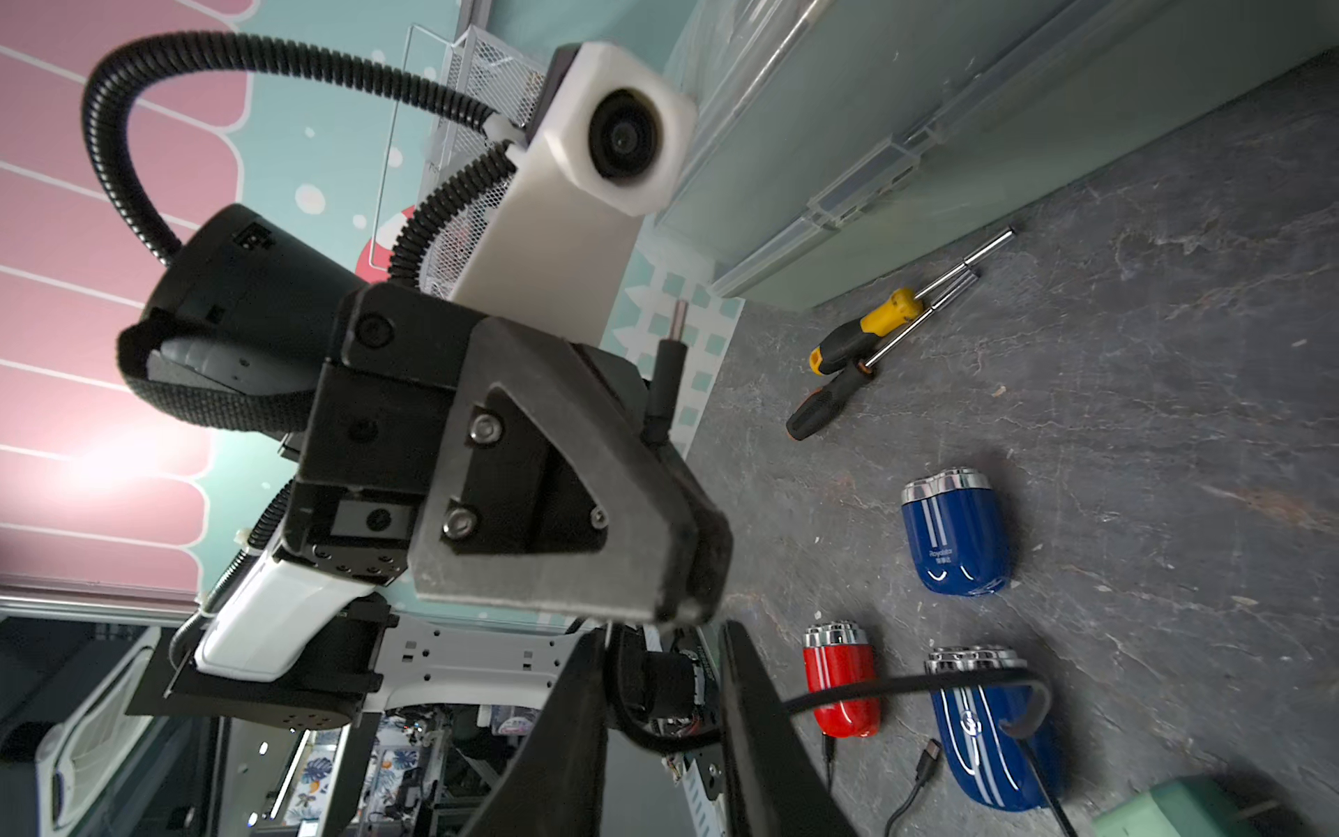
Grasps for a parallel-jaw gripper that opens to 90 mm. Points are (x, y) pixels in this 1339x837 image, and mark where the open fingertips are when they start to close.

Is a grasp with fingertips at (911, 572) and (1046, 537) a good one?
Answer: Yes

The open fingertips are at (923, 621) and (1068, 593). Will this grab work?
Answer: No

